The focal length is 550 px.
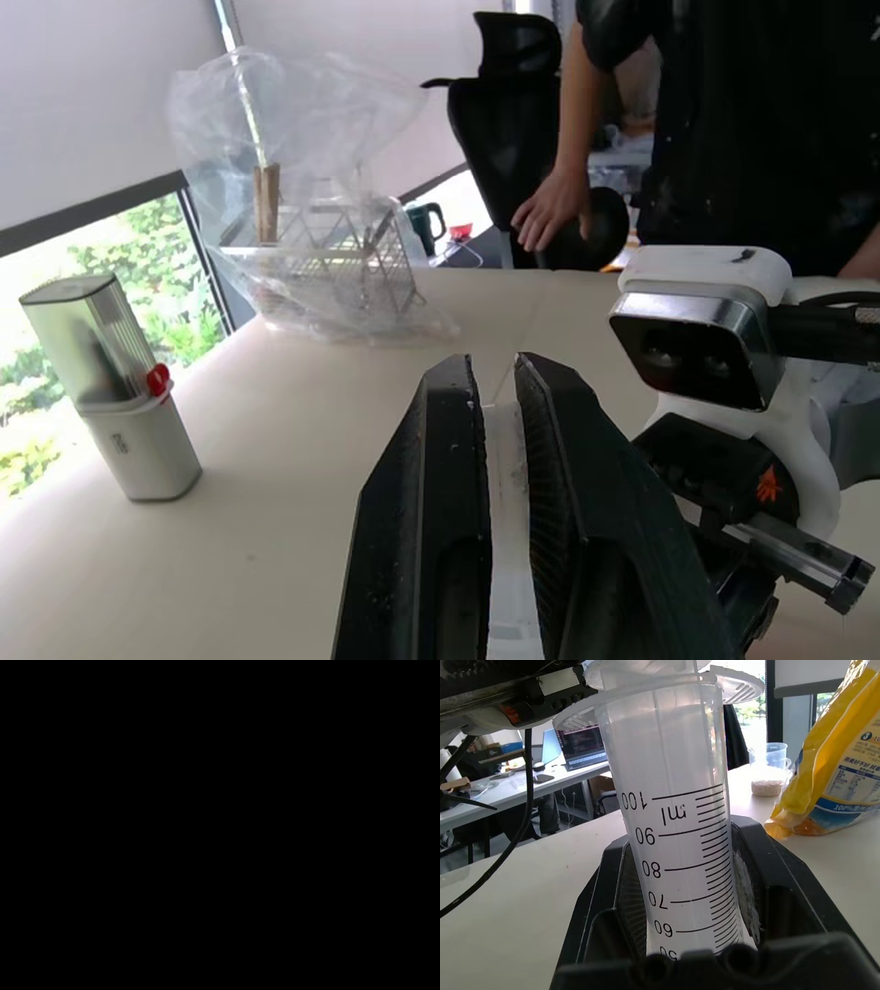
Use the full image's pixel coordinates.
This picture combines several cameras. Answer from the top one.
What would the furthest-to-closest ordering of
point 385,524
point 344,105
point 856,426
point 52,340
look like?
point 344,105, point 52,340, point 856,426, point 385,524

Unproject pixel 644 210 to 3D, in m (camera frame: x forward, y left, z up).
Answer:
(0.856, -0.322, 0.193)

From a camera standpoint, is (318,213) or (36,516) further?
(318,213)

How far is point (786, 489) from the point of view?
6.69 inches

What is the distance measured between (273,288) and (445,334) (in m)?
0.202

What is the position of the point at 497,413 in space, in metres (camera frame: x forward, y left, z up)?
(0.094, -0.010, -0.014)

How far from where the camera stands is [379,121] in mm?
554

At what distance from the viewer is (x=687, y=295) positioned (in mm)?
154

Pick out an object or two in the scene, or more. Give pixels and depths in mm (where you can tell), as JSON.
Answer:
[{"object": "table", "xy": [276, 549]}, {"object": "thin clear plunger", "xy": [505, 549]}, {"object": "silver canister", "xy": [113, 388], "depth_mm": 422}]

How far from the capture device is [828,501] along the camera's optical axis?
0.170 meters

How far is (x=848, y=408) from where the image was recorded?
201mm

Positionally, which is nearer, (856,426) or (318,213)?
(856,426)

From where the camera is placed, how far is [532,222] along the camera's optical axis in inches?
35.15

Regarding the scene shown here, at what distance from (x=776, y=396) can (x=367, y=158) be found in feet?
1.581

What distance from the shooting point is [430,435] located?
2.80 inches

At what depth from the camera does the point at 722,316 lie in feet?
0.472

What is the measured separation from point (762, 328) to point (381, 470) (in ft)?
0.405

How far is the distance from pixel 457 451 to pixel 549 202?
85.9cm
